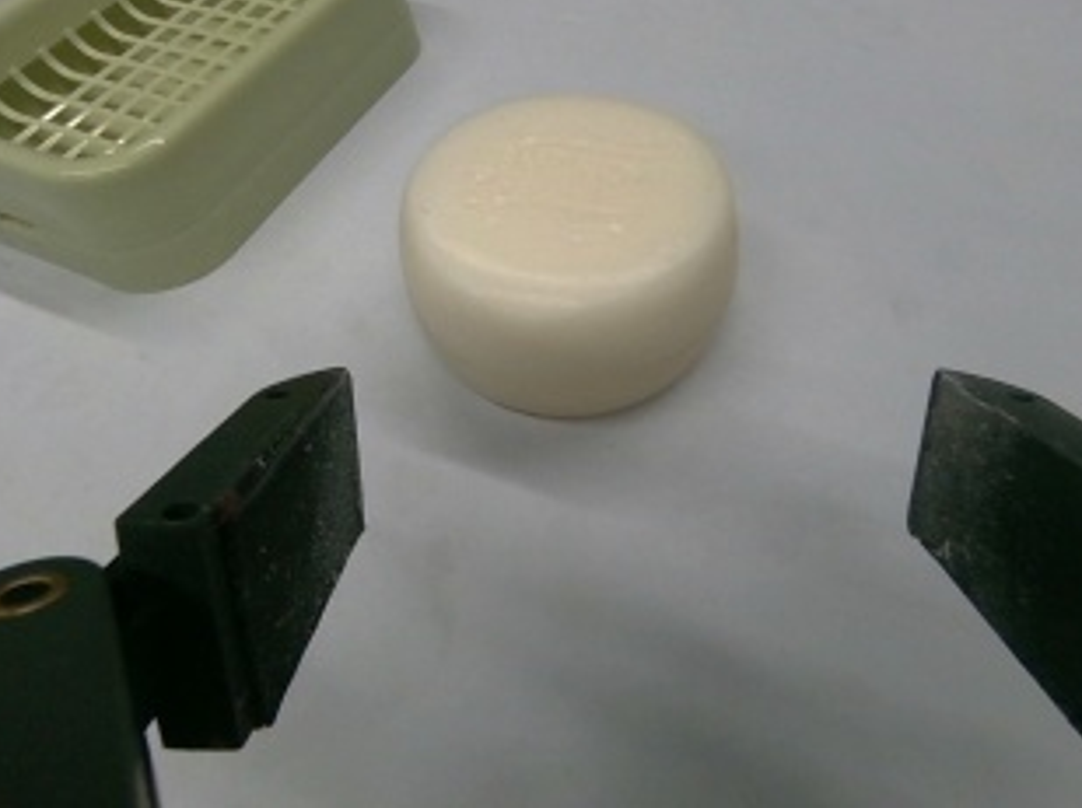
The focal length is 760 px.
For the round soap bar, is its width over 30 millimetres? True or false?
True
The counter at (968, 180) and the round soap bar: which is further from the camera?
The farther one is the counter.
